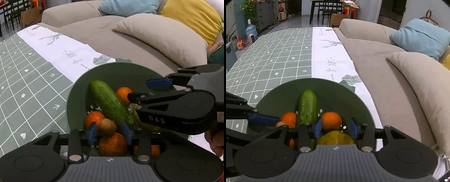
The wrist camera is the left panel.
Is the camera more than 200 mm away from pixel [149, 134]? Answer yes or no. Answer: no
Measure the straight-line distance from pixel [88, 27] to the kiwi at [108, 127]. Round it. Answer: The distance separating pixel [88, 27] and the kiwi at [108, 127] is roughly 52 cm.
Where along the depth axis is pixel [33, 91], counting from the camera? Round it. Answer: Pixel [33, 91] appears at a camera distance of 24 cm.
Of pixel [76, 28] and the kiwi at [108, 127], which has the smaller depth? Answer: Out of pixel [76, 28] and the kiwi at [108, 127], closest to the camera is the kiwi at [108, 127].
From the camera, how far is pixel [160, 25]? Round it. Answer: From the viewpoint of this photo, pixel [160, 25] is 41 cm away.
